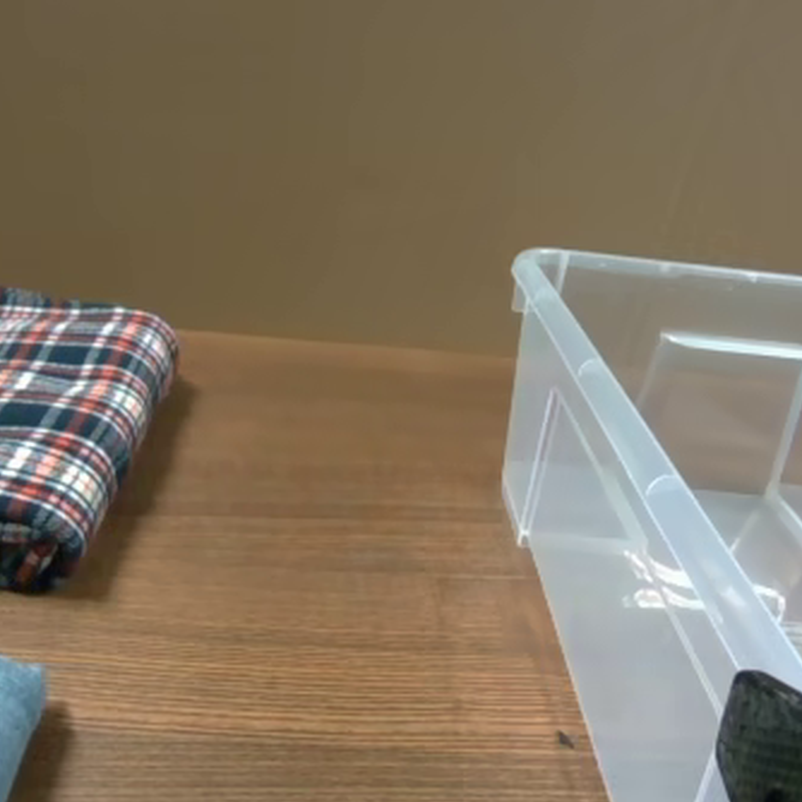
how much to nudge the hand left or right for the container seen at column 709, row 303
19.6 cm right
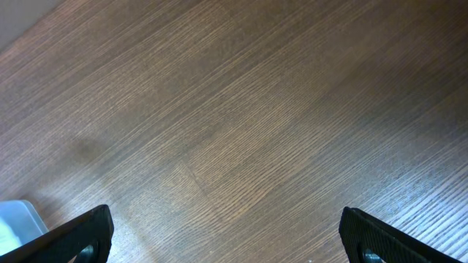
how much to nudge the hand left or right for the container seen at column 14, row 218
25.8 cm left
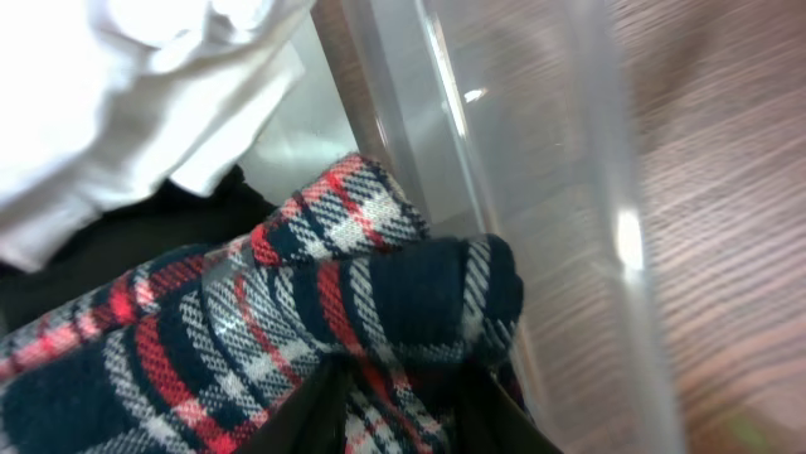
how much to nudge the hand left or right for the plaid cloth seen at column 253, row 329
3.2 cm left
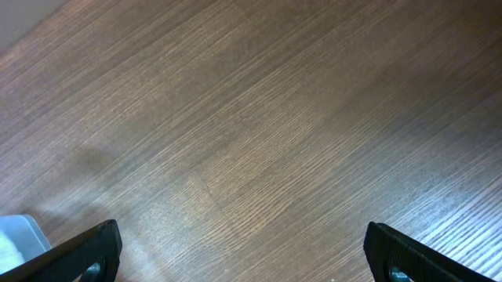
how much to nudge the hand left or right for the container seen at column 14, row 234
26.4 cm left
